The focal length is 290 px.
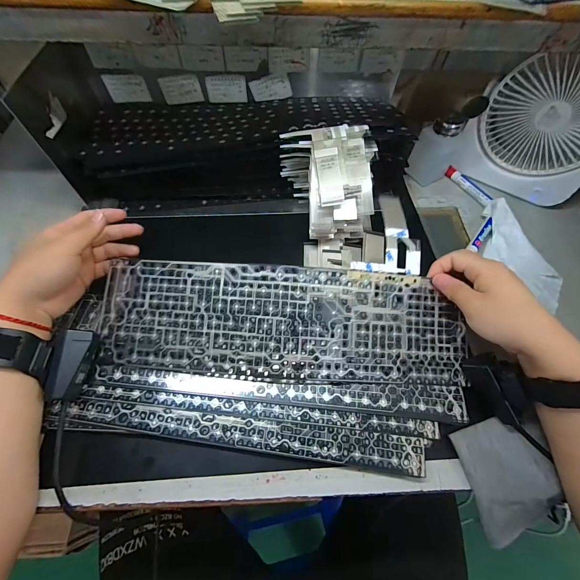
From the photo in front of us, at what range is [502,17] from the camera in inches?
10.04

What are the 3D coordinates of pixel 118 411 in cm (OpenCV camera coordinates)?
(-18.0, 12.7, 30.3)

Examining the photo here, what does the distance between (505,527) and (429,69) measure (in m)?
0.710

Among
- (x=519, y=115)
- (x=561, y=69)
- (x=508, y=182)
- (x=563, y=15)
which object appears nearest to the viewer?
(x=563, y=15)

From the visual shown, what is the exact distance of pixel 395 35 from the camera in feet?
0.891

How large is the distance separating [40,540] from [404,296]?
3.532 feet

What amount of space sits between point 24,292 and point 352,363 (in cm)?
34.0

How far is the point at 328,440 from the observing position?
29.5 cm

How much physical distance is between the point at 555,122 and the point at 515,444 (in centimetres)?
42.5

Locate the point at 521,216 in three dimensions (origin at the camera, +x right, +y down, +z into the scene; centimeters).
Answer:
(43.8, -13.9, 54.9)

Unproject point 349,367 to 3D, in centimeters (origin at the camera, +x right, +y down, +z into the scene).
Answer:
(6.5, 8.5, 31.6)

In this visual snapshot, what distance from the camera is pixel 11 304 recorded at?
27.8 cm

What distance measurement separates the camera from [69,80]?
426 millimetres

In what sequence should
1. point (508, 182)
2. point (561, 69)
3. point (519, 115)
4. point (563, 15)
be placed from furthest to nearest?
point (508, 182), point (519, 115), point (561, 69), point (563, 15)

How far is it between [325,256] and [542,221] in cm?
43.6

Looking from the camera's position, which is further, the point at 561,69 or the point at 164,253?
the point at 164,253

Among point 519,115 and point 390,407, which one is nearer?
point 390,407

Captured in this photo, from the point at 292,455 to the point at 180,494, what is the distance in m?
0.112

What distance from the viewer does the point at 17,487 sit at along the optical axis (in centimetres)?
25.9

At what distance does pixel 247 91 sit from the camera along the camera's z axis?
0.459 meters

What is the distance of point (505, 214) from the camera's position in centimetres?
44.1

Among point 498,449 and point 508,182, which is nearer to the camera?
point 498,449

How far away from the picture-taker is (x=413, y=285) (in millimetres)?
332
